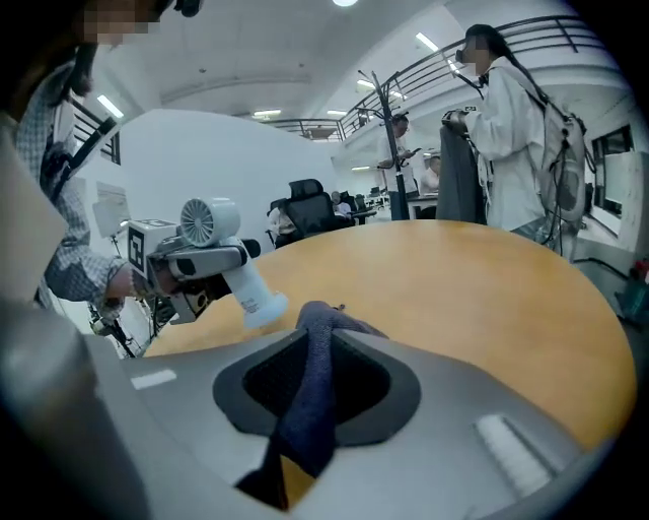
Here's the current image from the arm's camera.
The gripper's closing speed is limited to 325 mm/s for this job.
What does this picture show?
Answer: A wide-angle view of an office with a round wooden table, a person on the left holding a handheld device near a small white fan, and other people standing and sitting in the background.
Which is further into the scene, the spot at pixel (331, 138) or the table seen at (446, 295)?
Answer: the spot at pixel (331, 138)
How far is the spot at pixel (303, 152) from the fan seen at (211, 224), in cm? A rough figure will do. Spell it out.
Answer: three hundred seventeen centimetres
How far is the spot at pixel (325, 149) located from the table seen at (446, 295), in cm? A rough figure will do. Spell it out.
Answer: three hundred fifty-four centimetres
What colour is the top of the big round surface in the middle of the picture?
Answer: It is a light orange-brown wood colour.
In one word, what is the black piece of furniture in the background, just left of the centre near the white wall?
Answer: Chair
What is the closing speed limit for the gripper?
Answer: 325 mm/s
